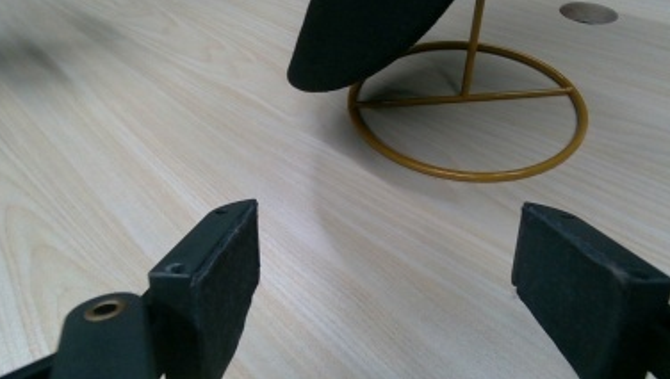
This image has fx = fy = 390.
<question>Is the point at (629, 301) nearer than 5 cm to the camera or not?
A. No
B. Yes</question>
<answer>A</answer>
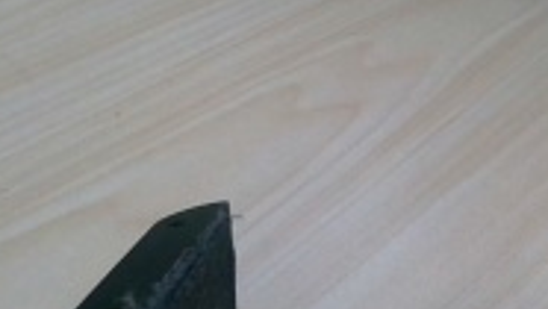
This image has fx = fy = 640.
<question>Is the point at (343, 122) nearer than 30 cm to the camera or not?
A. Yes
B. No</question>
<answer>A</answer>
